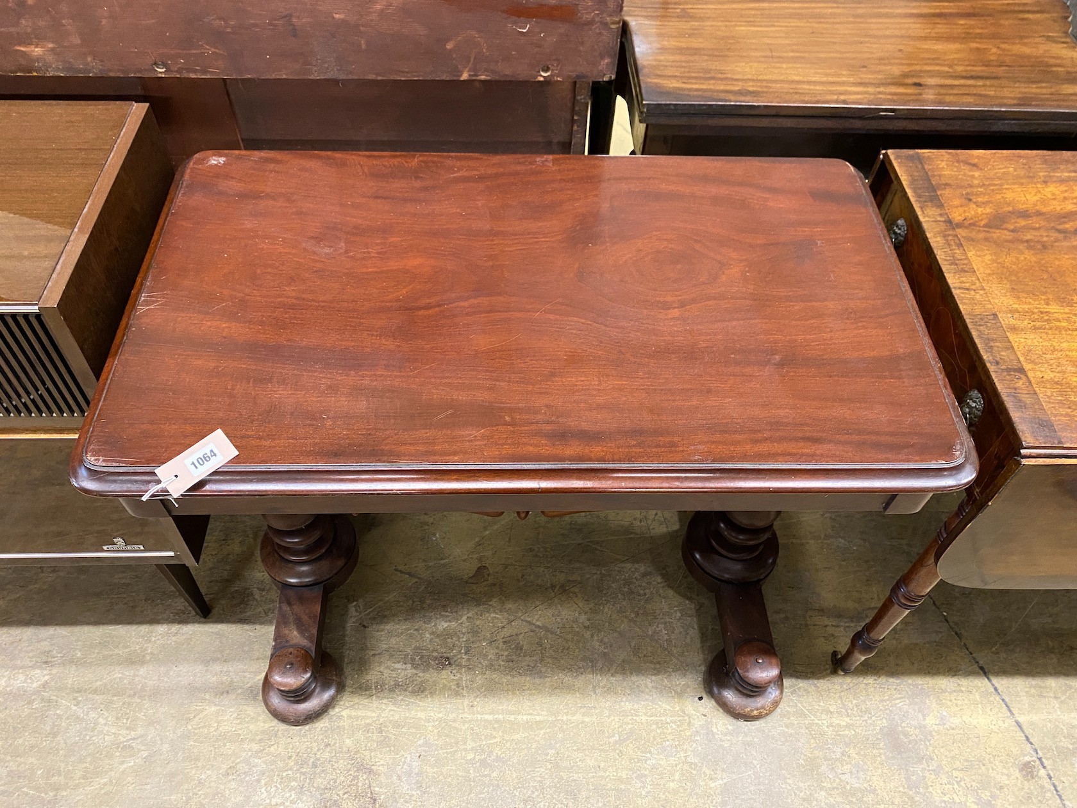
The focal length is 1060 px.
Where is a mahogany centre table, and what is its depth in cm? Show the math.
Position in the image: (524, 365)
Endpoints: (111, 359), (938, 372)
Size in pixels = sqrt((938 - 111)^2 + (372 - 359)^2) = 827 px
Physical size ≈ 90.8 cm
Distance from the camera = focal length * physical size / size in pixels = 1060 * 90.8 / 827 = 116.4 cm
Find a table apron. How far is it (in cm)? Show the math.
Position in the image: (503, 505)
Endpoints: (128, 505), (923, 497)
Size in pixels = sqrt((923 - 128)^2 + (505 - 497)^2) = 795 px
Physical size ≈ 82.3 cm
Distance from the camera = focal length * physical size / size in pixels = 1060 * 82.3 / 795 = 109.7 cm
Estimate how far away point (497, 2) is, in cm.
132.9
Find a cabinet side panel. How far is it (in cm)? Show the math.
Position in the image: (115, 245)
Endpoints: (81, 353), (152, 115)
Size in pixels = sqrt((152 - 81)^2 + (353 - 115)^2) = 248 px
Physical size ≈ 29.4 cm
Distance from the camera = focal length * physical size / size in pixels = 1060 * 29.4 / 248 = 125.7 cm
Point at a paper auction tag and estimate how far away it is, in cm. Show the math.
Position in the image: (195, 463)
Endpoints: (143, 497), (231, 440)
Size in pixels = sqrt((231 - 143)^2 + (497 - 440)^2) = 105 px
Physical size ≈ 10.2 cm
Distance from the camera = focal length * physical size / size in pixels = 1060 * 10.2 / 105 = 103.0 cm
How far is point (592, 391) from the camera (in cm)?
111.2
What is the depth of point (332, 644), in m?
1.580
